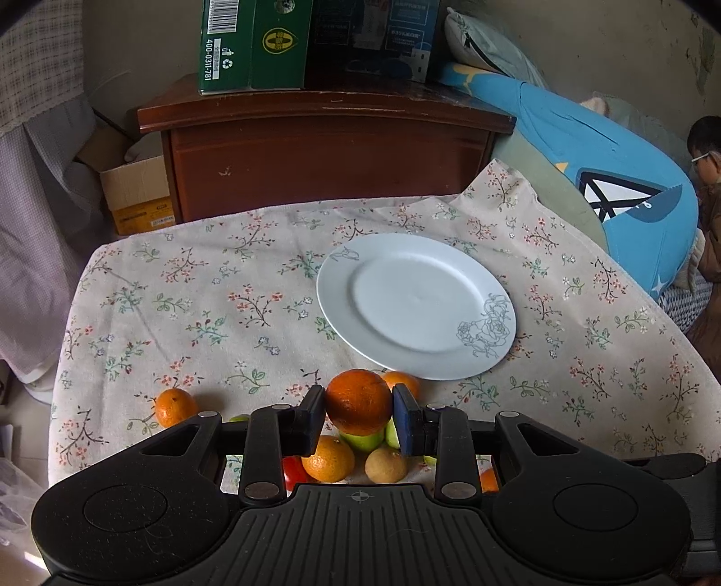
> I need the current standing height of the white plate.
approx. 1.6 cm
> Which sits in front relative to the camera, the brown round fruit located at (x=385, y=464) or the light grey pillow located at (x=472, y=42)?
the brown round fruit
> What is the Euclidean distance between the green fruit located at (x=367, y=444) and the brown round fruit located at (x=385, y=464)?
approx. 2.0 cm
